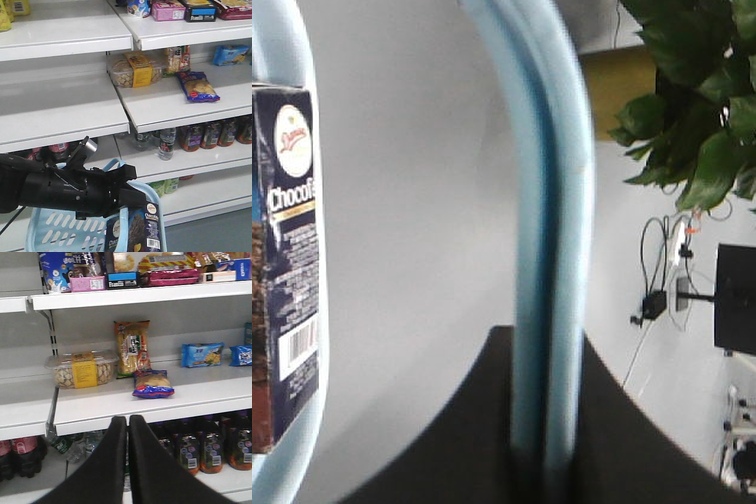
closer to camera: the point at (501, 381) or the point at (262, 393)? The point at (501, 381)
Depth to the handle near (550, 171), please. Roughly is fine. Spell it out. Eight centimetres
camera to the point at (368, 129) distance pls
Roughly is fine. Spell it out. One hundred twenty centimetres
